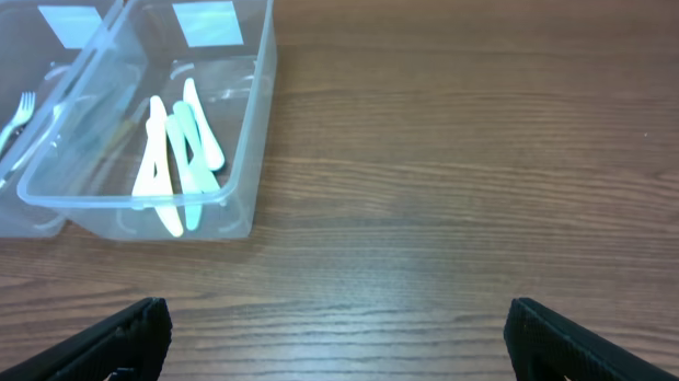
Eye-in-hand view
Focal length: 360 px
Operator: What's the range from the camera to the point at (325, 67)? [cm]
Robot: About 51 centimetres.
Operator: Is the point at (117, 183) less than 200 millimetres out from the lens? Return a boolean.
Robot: False
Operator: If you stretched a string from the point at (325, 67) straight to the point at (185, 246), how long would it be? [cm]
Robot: About 31 centimetres.
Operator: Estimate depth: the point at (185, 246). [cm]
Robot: About 36 centimetres.
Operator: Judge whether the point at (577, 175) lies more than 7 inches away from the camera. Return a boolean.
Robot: True
